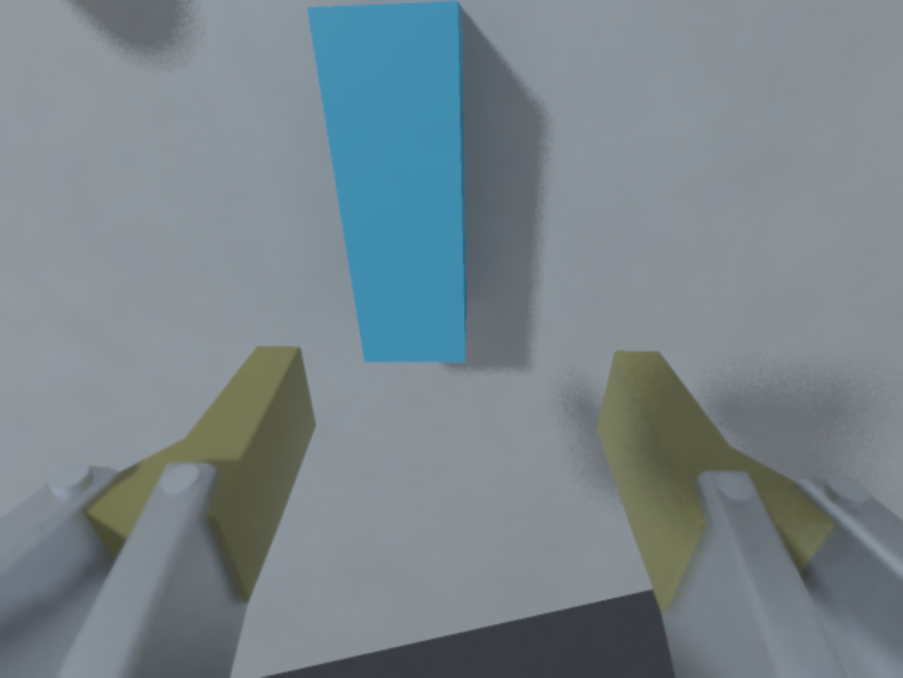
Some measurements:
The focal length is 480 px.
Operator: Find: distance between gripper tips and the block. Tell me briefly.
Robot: approx 3.5 inches
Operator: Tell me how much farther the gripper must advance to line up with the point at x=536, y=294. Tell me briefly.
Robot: Around 5.1 inches to go.
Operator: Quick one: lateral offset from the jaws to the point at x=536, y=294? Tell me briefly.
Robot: Just about 1.5 inches right.
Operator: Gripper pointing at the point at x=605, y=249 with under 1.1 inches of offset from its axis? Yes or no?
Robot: No
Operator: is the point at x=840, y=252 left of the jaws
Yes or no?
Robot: No
